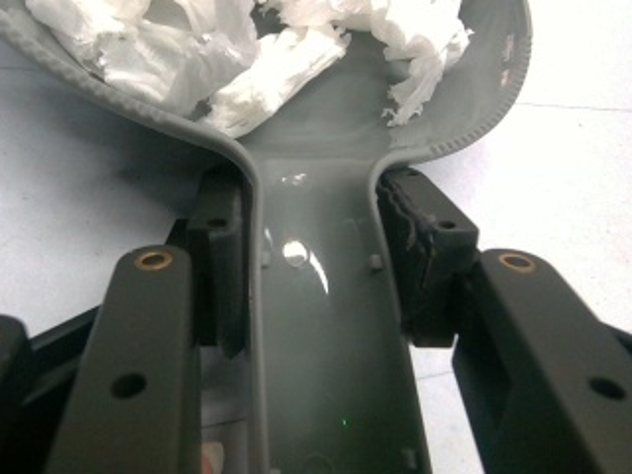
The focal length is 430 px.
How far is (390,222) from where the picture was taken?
90mm

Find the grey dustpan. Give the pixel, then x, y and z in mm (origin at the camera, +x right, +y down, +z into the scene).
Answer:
(328, 198), at (3, -8, 93)

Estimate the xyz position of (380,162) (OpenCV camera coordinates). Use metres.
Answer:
(0.014, -0.017, 0.097)

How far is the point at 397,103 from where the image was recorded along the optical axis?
0.395ft

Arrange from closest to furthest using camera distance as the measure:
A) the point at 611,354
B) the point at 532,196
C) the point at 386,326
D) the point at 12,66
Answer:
the point at 611,354 → the point at 386,326 → the point at 12,66 → the point at 532,196

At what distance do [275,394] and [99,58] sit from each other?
75mm

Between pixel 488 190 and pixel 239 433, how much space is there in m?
0.111

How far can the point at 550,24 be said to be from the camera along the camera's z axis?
202 mm

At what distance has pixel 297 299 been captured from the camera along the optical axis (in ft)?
0.264

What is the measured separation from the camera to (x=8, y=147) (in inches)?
3.73

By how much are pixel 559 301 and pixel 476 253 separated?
0.051ft

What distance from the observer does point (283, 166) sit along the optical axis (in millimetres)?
96

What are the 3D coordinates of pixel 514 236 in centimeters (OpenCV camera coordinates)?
(6.6, 0.0, 14.8)

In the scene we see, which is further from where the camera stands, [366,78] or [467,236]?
[366,78]

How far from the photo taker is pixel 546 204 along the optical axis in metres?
0.160

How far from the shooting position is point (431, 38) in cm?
11.3

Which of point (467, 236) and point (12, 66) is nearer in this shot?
point (467, 236)

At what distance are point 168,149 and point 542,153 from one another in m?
0.137
